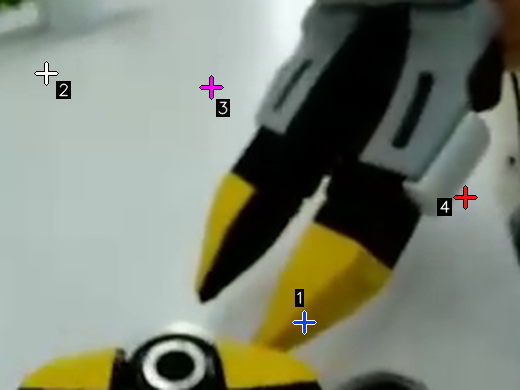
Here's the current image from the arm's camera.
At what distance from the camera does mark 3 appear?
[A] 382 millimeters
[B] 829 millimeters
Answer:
A
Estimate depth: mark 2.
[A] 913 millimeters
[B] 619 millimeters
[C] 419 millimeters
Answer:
C
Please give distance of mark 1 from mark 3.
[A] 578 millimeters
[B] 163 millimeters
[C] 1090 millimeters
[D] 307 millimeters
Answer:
D
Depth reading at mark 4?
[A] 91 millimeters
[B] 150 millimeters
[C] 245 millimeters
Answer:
C
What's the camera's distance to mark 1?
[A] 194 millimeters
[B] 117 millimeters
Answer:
B
